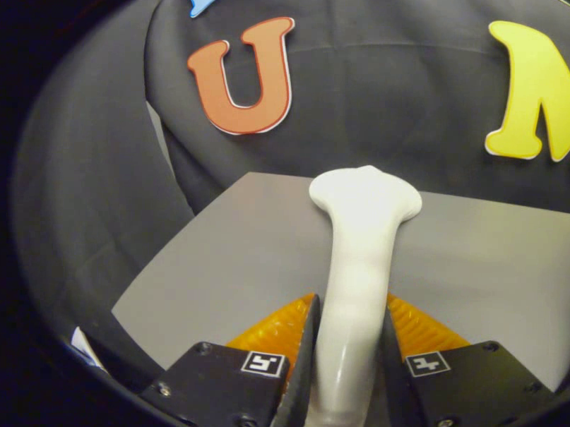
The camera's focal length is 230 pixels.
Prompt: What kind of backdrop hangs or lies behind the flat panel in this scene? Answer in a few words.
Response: Dark, wrinkled fabric

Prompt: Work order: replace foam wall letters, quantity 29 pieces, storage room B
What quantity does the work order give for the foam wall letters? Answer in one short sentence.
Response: The work order gives a quantity of 29 pieces.

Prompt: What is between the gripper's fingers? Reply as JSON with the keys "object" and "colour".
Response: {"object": "smooth elongated item with a flared end", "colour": "white"}

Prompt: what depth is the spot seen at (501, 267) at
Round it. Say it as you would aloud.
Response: Nine centimetres

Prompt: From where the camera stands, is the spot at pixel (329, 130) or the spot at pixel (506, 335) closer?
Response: The spot at pixel (506, 335)

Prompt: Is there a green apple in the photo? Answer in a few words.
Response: No, there isn't one.

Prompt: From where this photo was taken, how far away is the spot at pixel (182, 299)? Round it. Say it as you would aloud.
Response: Fourteen centimetres

